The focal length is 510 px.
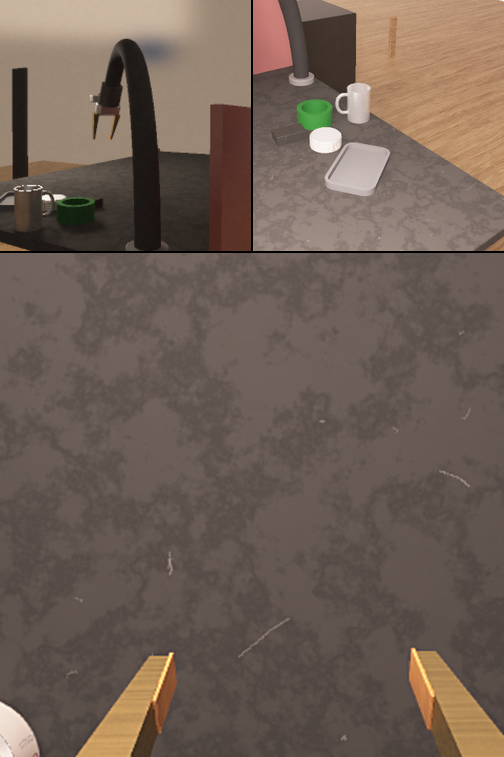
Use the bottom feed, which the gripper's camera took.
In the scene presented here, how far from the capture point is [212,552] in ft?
1.090

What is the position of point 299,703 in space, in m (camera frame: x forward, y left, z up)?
(0.319, -0.031, -0.130)

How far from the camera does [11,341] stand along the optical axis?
356mm

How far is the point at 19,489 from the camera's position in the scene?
348 millimetres

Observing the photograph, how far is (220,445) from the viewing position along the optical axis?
337mm

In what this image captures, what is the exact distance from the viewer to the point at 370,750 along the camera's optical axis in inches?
12.31

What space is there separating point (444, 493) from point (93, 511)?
0.229m

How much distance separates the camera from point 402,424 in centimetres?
32.7

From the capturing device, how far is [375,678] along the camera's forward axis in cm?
31.6

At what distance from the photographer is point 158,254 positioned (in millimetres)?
351

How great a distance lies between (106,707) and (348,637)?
0.167 meters

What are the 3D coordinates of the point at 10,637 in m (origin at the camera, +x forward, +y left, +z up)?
(0.341, 0.161, -0.089)

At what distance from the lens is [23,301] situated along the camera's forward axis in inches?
14.05

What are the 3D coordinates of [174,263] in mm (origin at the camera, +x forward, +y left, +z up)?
(349, 49, 155)
